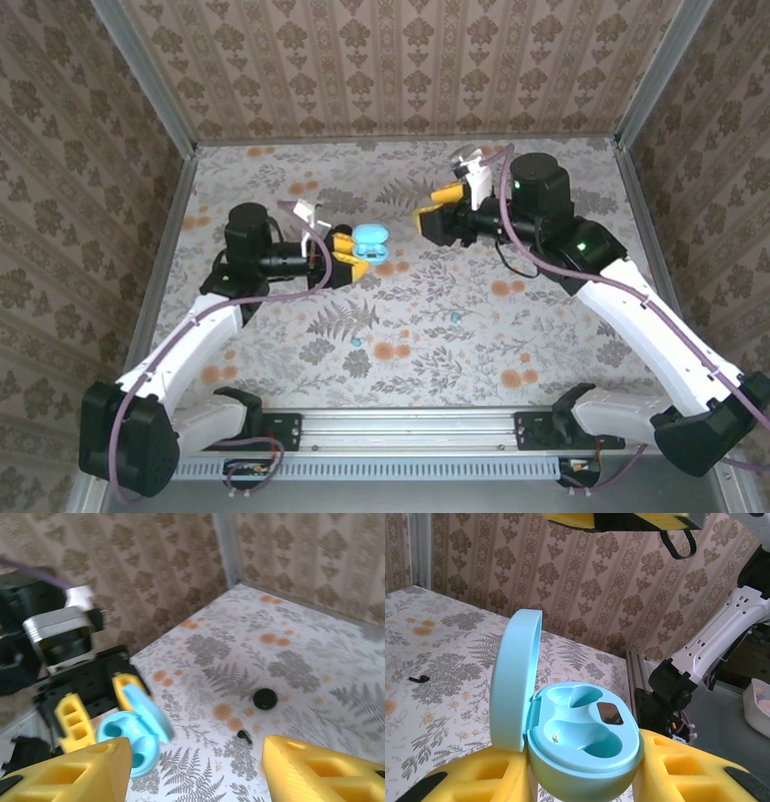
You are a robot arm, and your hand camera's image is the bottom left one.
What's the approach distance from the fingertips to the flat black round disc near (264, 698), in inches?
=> 12.8 inches
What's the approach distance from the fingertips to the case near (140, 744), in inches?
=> 2.9 inches
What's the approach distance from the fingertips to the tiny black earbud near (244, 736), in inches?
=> 10.8 inches
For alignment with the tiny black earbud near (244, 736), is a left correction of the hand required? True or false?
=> false
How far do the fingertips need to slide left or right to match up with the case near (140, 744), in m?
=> left by 0.044 metres
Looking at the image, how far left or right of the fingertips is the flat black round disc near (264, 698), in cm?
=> right by 14.5 centimetres
